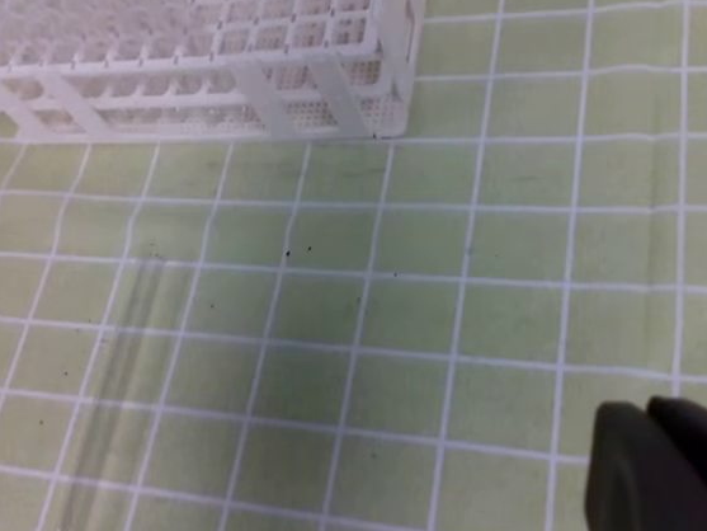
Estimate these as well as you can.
Q1. What's the range from the camera to the surface at (x=348, y=163)?
A: 0.21m
B: 0.41m
A1. B

Q2. What is the true 3D distance from the surface at (x=623, y=59) to the surface at (x=189, y=43)?
A: 0.22m
B: 0.35m
A2. A

Q3. How far back from the lens is the surface at (x=184, y=238)?
A: 0.42m
B: 0.22m
A3. A

Q4. From the camera's point of view, is the surface at (x=623, y=59) more than 0.2m away?
A: Yes
B: No
A4. A

Q5. The surface at (x=510, y=413) and the surface at (x=189, y=43): which one is nearer to the camera?
A: the surface at (x=510, y=413)
B: the surface at (x=189, y=43)
A5. A

